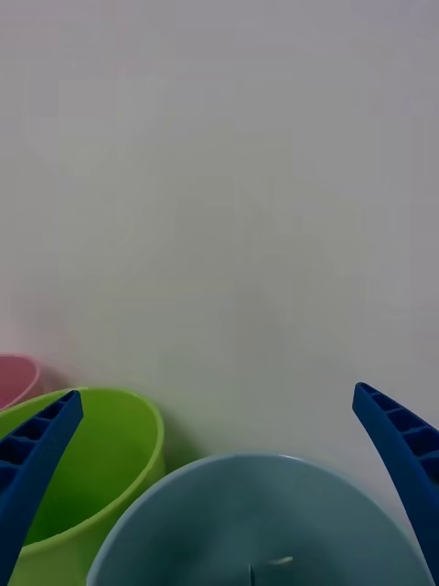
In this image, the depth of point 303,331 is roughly 24.6 cm.
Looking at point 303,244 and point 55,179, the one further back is point 55,179.
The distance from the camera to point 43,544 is 19.5 cm.
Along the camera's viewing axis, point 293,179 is 21.9 cm out.
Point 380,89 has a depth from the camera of 18.2 cm.
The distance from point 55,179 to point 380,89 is 26.9 cm.
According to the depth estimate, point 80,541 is 20.4 cm from the camera.
